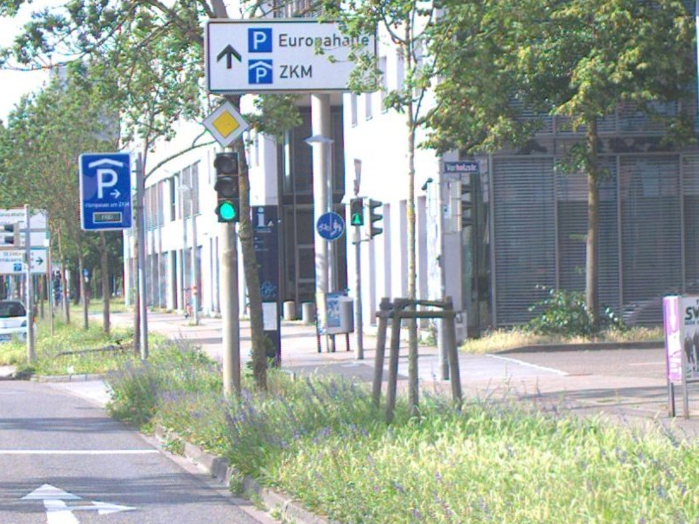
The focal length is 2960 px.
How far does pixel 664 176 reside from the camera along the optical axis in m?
63.0

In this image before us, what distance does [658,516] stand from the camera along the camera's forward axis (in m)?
15.2

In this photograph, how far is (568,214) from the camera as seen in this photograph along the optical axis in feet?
206

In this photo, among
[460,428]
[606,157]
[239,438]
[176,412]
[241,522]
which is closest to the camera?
[241,522]

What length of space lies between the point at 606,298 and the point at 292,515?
39000mm

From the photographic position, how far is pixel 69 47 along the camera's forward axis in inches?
1466

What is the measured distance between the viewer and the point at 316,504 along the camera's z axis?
2043cm

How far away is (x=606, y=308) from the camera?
5926cm

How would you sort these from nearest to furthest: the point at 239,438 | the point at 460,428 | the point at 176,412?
the point at 460,428, the point at 239,438, the point at 176,412

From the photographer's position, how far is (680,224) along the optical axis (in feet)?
207

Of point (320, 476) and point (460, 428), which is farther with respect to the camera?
point (460, 428)

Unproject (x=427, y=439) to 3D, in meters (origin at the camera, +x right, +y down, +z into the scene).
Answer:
(0.58, 1.33, 22.21)

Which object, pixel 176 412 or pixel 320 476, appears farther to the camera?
pixel 176 412

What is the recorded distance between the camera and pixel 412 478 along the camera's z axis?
19747 millimetres

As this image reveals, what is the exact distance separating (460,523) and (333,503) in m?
3.38

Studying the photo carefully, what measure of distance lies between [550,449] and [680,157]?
1708 inches

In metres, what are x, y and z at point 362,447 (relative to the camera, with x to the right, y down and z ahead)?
(0.10, 1.39, 22.26)

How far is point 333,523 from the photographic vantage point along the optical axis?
18.9 m

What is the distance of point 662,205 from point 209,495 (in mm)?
39886

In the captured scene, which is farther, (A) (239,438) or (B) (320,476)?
(A) (239,438)

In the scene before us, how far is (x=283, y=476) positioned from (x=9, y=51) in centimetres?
1598

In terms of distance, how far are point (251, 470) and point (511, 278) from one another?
38178 mm

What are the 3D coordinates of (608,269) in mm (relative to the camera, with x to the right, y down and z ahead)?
(5174, 158, 59423)
